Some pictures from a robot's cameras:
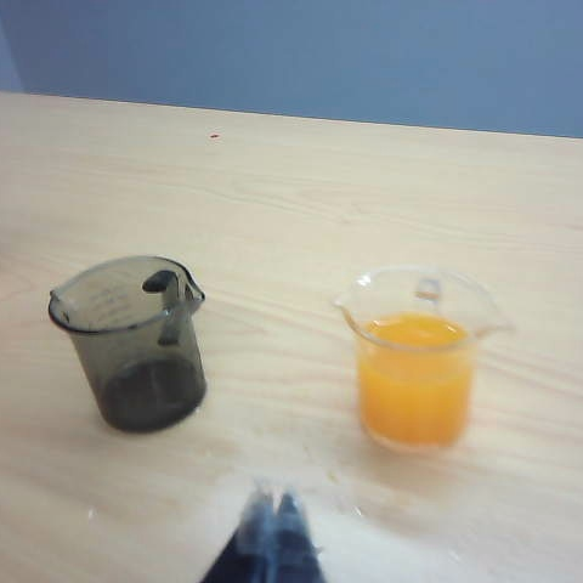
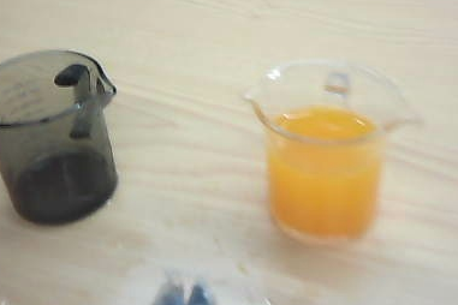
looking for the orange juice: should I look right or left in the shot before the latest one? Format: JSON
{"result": "right"}
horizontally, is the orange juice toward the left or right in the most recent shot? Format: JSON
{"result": "right"}
